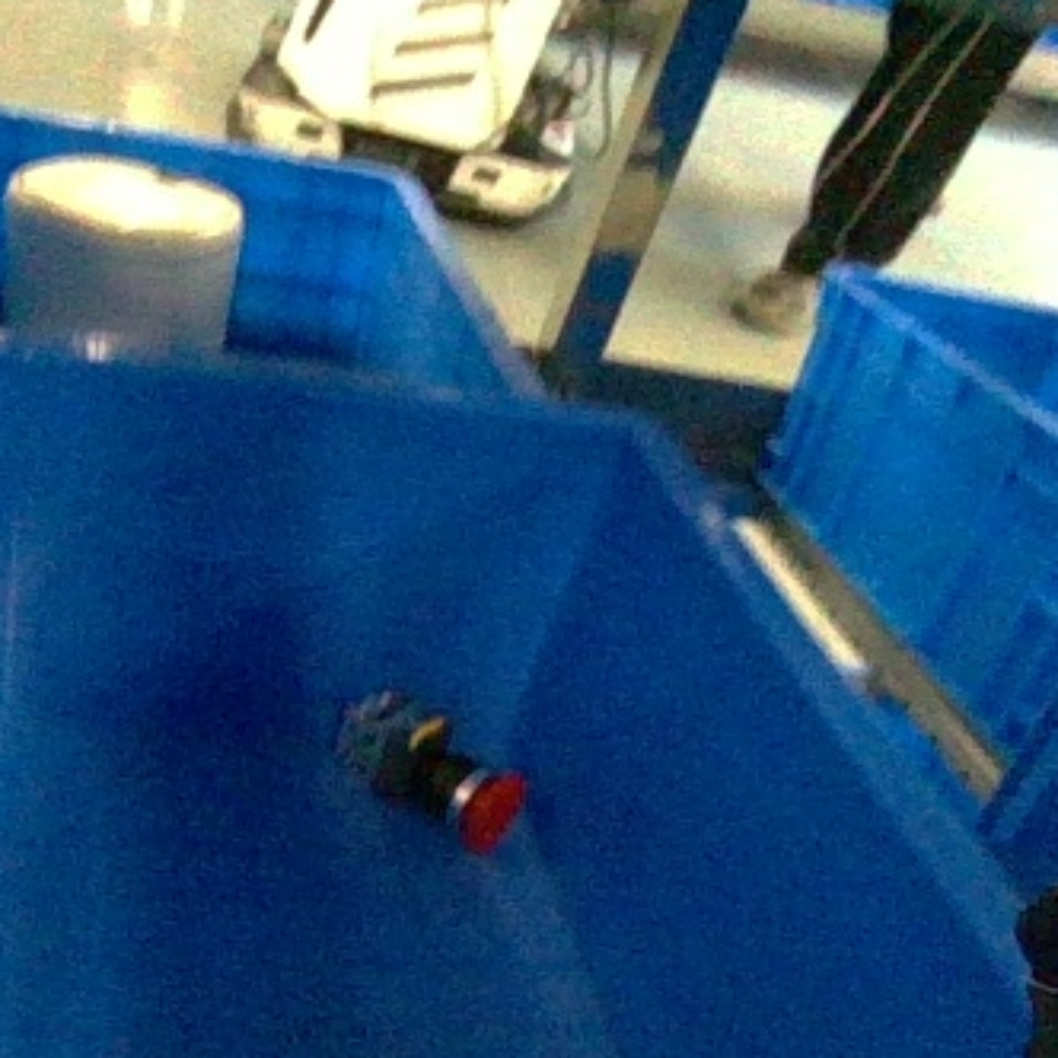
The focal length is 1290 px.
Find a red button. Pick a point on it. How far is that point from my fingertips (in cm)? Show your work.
Where the fingertips would meet: at (482, 987), depth ~ 10.0 cm
Red button: at (441, 775), depth ~ 54.2 cm
Forward = object depth - fingertip depth = 54.2 - 10.0 = 44.2 cm
Right of the fingertips ~ 2.1 cm
Down from the fingertips ~ 1.1 cm
Total distance = sqrt(forward**2 + right**2 + down**2) = sqrt(44.2**2 + 2.1**2 + 1.1**2) = 44.3 cm
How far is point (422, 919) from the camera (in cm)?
50.5
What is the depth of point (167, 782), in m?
0.538
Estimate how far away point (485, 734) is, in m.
0.574
